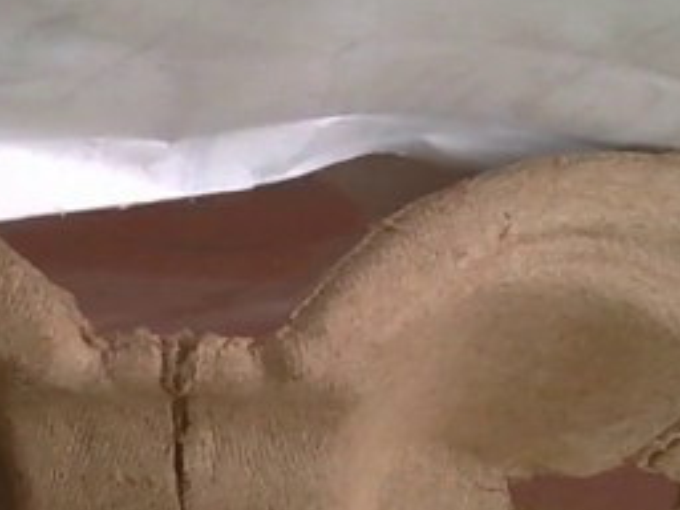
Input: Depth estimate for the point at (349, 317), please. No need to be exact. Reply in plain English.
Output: Depth: 3 inches.
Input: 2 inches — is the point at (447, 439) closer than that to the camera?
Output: no
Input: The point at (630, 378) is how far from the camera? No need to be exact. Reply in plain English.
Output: I'd say 4 inches.
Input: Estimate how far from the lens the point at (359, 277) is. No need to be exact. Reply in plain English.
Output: It's about 3 inches away.
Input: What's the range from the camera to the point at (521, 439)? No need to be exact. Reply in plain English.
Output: Its depth is about 4 inches.
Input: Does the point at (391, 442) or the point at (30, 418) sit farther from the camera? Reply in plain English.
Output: Farther: the point at (391, 442)
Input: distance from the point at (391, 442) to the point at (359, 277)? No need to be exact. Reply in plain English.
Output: Straight line: 1 inch.
